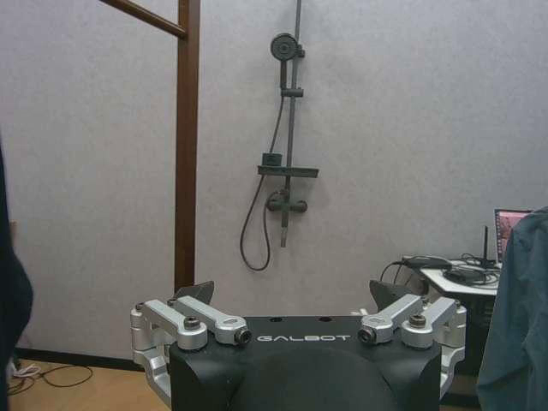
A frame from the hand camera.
I'd like the distance from the camera to the surface at (324, 312).
About 1.48 meters
Looking at this photo, what's the depth of the surface at (419, 141)?
About 1.39 meters
If I'm looking through this camera, how far away is the surface at (396, 161)?
About 1.40 meters
From the camera, how far is the surface at (439, 62)?
About 1.35 meters
Tell me the distance from the viewpoint to the surface at (480, 169).
About 1.37 meters
